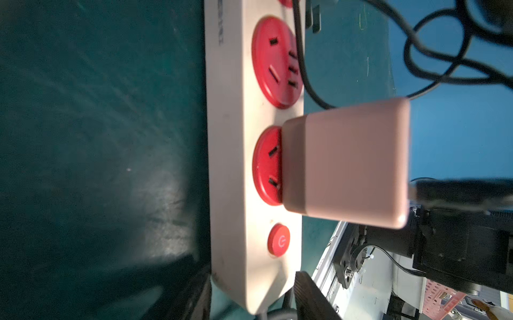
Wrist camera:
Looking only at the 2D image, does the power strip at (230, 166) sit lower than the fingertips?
No
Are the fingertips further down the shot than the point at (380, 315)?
No
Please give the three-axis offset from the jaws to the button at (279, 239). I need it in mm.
Right: 13 mm; up: 18 mm; forward: 4 mm
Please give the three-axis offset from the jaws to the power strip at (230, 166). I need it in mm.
Left: 11 mm; up: 52 mm; forward: 12 mm
